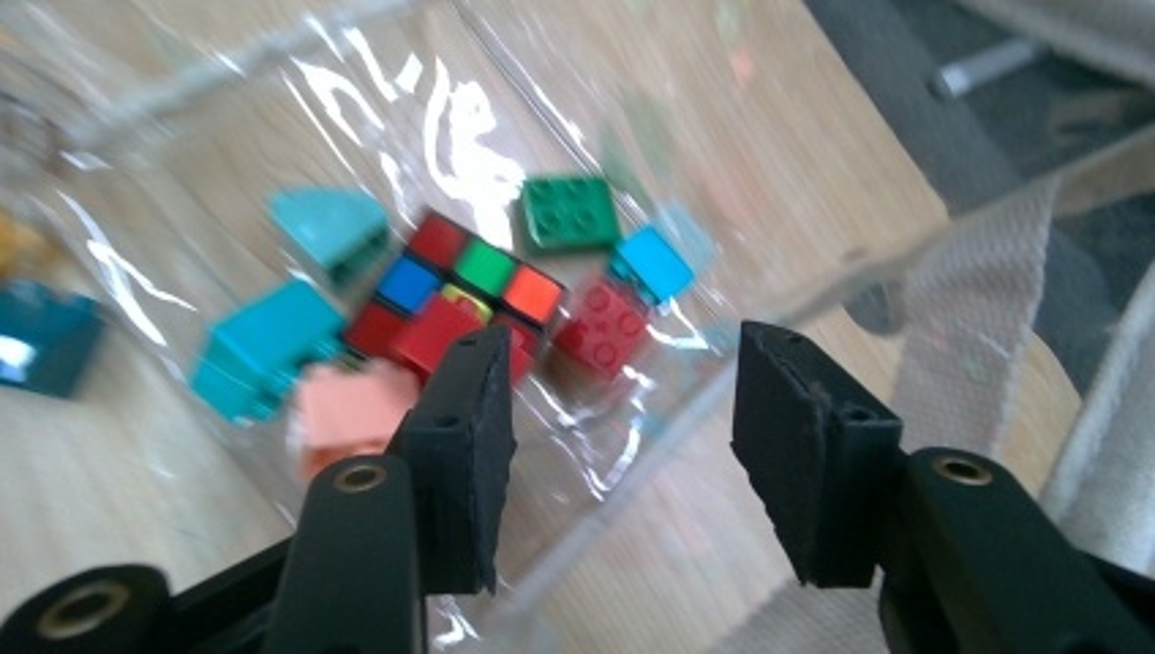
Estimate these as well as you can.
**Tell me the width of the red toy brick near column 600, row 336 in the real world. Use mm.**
27 millimetres

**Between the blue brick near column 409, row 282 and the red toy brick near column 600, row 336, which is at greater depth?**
the red toy brick

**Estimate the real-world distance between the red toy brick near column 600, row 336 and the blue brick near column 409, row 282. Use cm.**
7.1 centimetres

